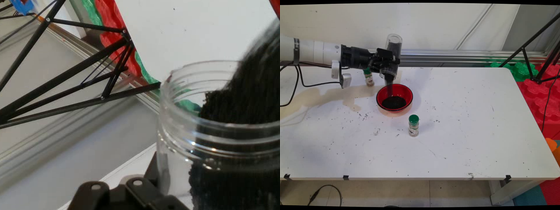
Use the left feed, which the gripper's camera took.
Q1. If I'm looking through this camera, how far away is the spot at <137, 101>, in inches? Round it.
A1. 45 inches

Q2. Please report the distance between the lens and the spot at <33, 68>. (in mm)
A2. 1899 millimetres

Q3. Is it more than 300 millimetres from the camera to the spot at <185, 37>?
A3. Yes

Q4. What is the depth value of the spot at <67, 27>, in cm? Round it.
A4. 140 centimetres

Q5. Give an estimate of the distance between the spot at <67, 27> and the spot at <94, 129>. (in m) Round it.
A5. 0.53 metres

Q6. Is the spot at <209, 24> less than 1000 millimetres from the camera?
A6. Yes

